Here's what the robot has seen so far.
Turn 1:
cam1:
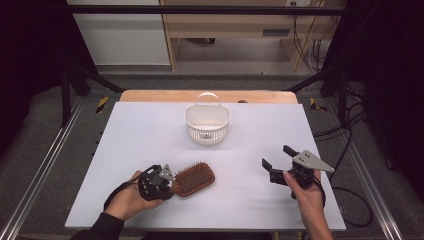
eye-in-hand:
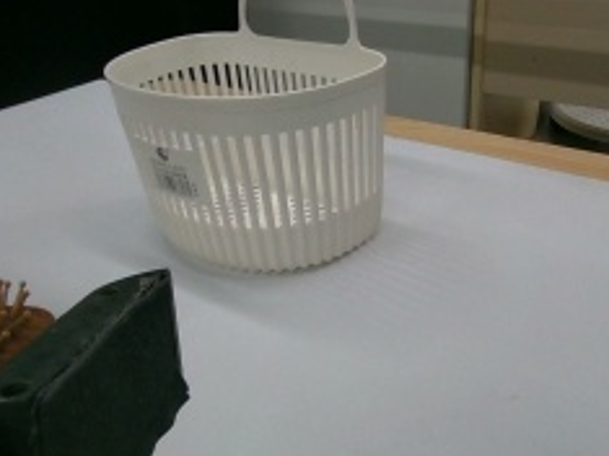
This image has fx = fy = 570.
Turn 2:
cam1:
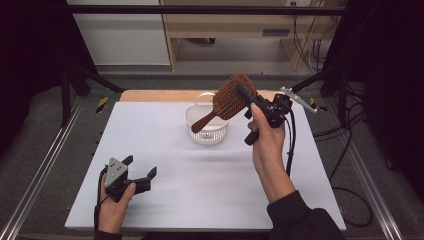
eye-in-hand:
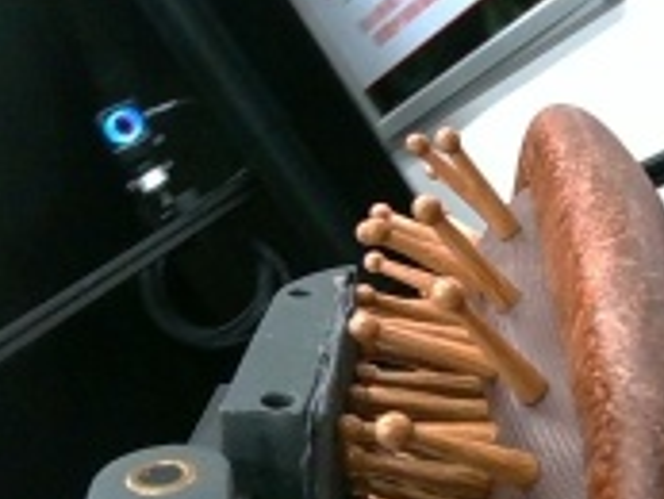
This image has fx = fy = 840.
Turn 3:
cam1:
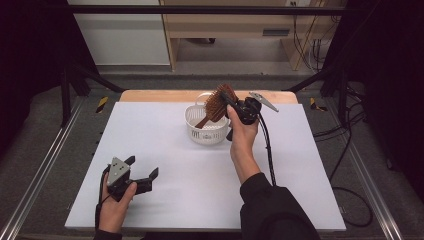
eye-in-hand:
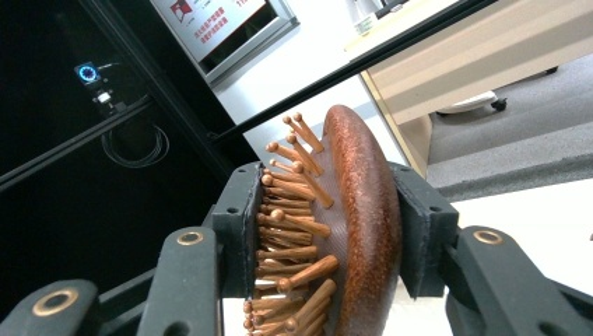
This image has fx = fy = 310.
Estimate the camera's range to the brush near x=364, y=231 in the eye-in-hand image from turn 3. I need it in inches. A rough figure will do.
3 in
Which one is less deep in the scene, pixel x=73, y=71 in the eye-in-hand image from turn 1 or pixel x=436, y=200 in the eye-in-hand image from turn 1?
Pixel x=436, y=200 in the eye-in-hand image from turn 1
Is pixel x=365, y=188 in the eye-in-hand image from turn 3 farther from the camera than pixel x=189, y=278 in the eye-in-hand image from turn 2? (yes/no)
No
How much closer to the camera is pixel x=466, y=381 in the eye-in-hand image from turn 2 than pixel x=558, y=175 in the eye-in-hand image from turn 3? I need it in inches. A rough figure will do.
37 in
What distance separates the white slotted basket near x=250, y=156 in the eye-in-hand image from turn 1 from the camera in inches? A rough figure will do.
11 in
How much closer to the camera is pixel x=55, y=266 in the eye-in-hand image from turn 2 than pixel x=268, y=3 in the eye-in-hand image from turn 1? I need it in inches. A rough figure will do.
13 in
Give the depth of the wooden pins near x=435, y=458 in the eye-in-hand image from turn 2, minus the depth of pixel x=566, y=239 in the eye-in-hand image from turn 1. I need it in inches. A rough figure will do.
-9 in
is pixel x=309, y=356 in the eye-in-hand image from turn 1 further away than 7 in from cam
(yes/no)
Yes
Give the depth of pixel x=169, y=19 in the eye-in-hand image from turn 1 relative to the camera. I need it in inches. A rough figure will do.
64 in
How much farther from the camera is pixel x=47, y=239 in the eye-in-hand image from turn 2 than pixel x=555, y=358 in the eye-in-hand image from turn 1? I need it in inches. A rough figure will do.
48 in
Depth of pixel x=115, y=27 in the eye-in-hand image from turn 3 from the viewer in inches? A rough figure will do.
49 in
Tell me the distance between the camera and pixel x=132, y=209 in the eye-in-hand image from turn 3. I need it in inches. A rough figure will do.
51 in
